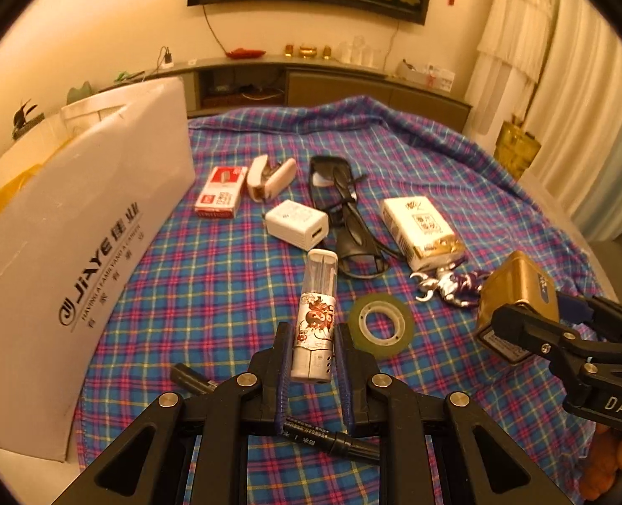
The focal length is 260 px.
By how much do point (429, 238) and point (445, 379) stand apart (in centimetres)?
11.4

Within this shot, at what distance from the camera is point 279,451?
0.366 ft

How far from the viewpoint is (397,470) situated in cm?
4.0

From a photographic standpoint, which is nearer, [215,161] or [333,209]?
[333,209]

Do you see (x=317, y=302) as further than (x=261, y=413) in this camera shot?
Yes

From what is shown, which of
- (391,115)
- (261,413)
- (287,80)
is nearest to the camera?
(261,413)

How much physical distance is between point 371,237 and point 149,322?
18.0cm

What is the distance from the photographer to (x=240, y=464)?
0.045 m

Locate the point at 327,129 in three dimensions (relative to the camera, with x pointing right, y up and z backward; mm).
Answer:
(25, 186, -361)

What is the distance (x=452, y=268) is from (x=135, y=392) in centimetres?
25.9

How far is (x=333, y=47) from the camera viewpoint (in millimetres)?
1236

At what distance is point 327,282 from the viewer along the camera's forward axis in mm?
129

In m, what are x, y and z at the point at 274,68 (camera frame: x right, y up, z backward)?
(-0.211, 1.086, -1.240)

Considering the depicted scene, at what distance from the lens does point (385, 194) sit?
27.3cm

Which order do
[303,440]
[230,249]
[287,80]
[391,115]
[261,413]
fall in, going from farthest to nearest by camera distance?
1. [287,80]
2. [391,115]
3. [230,249]
4. [303,440]
5. [261,413]

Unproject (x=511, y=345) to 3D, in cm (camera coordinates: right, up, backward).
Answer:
(12.0, -5.4, -11.3)

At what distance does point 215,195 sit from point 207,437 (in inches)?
8.35

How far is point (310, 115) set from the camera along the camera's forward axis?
0.346 metres

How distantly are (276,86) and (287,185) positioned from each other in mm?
1408

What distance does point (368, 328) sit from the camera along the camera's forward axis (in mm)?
169

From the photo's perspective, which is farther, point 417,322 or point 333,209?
point 333,209

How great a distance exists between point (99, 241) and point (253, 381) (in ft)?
0.457

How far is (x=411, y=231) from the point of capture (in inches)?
8.11
